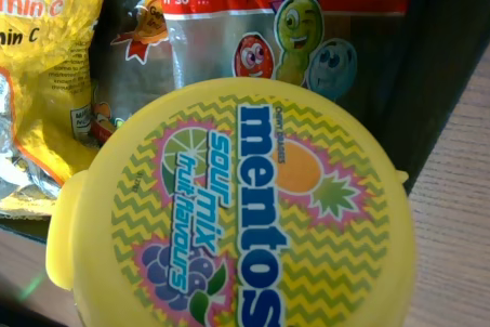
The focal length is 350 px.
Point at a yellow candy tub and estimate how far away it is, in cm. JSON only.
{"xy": [232, 248], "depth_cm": 6.3}
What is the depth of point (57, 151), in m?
0.13
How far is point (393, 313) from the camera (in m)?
0.06
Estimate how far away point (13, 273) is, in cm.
38.2
